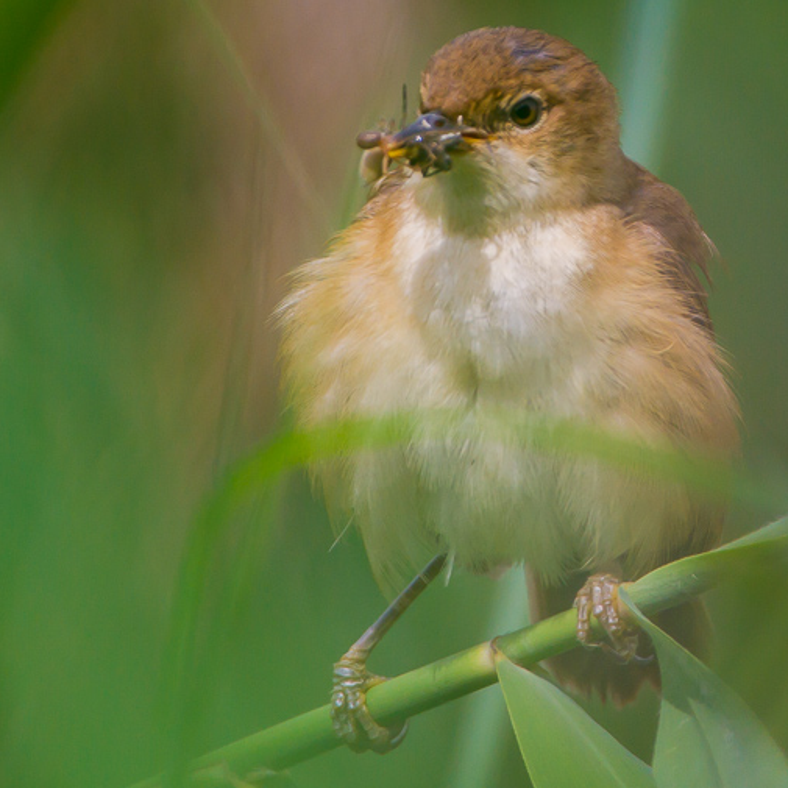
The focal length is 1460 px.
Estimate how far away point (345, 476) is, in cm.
24.0
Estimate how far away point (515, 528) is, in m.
0.231
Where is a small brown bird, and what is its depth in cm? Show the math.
Position in the image: (501, 347)
Opposite edges: (501, 27), (571, 685)
Apparent size = sqrt((571 - 501)**2 + (685 - 27)**2) = 662 px
Physical size ~ 10.4 cm
Distance from the camera = focal length * physical size / apparent size = 1460 * 10.4 / 662 = 22.9 cm
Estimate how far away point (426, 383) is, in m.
0.220
